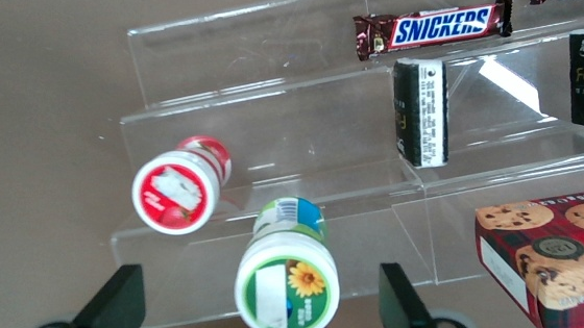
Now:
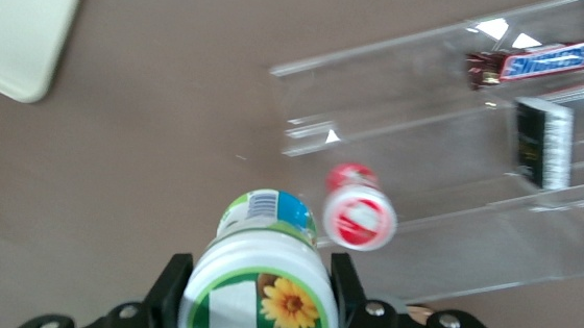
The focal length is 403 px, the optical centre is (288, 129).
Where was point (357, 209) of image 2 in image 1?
[167, 179]
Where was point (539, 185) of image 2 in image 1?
[415, 162]
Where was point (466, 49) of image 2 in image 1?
[355, 12]
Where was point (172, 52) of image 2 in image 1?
[16, 5]
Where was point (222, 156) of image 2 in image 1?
[76, 134]
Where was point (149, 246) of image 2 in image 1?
out of view
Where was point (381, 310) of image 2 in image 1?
on the gripper
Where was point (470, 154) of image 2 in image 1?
[364, 140]
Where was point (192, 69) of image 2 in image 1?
[40, 26]
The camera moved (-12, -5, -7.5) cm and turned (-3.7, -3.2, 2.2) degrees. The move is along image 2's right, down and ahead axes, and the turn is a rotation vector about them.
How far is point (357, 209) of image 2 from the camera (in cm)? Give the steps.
Match in image 1: (167, 179)
Lens distortion: small
Corrected for the turn = (167, 179) rotated by (3.7, 3.2, -2.2) degrees = (193, 156)
Parallax in x = 193 - 357 = -164 px
Pixels from centre = 193 - 288 = -95 px
Depth = (focal length · move right - pixels from centre · move ahead) / parallax = (403 · (-12) - (-95) · (-7.5)) / (-164) = (-4836 - 712.5) / (-164) = -5548.5 / (-164) = 33.8 cm
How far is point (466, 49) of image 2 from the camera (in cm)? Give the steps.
Match in image 1: (355, 12)
Lens distortion: small
Corrected for the turn = (355, 12) rotated by (3.7, 3.2, -2.2) degrees = (375, -21)
Parallax in x = 375 - 466 = -91 px
Pixels from centre = 375 - 288 = 87 px
Depth = (focal length · move right - pixels from centre · move ahead) / parallax = (403 · (-12) - 87 · (-7.5)) / (-91) = (-4836 - (-652.5)) / (-91) = -4183.5 / (-91) = 46.0 cm
